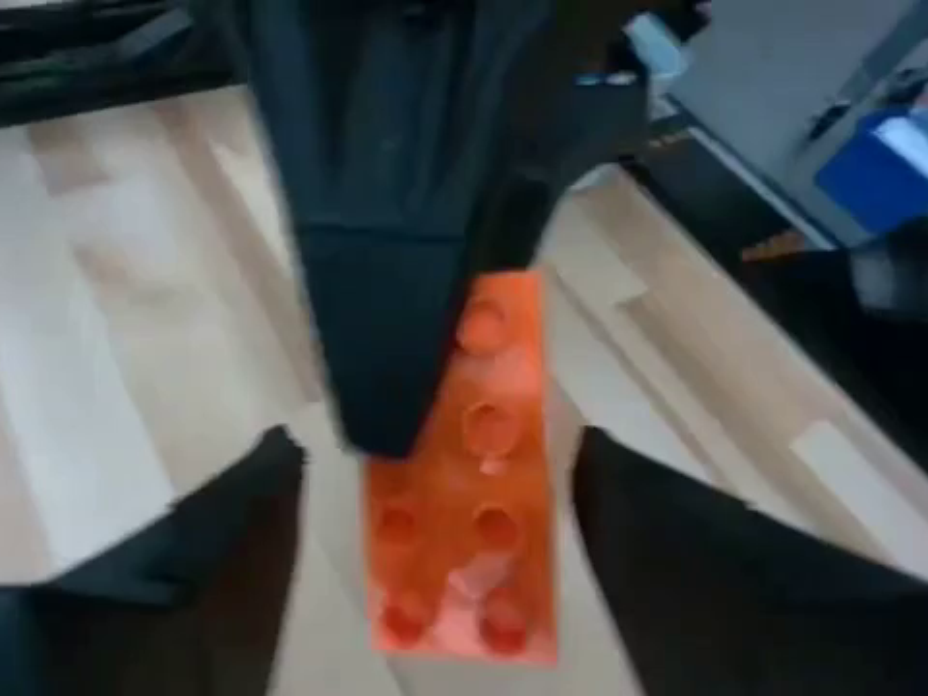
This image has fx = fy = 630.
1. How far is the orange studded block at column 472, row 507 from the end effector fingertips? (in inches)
0.6
